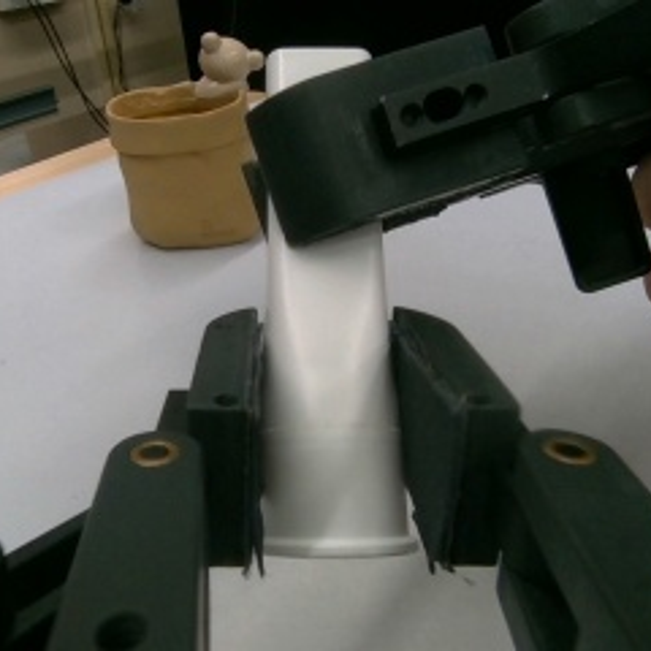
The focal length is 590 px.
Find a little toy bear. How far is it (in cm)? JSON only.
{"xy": [229, 61], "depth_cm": 31.2}
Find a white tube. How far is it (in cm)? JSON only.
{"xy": [332, 489], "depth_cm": 8.5}
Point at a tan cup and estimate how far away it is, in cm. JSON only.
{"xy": [180, 142], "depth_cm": 29.9}
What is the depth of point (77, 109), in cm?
151.4
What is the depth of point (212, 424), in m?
0.074
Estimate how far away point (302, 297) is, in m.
0.090
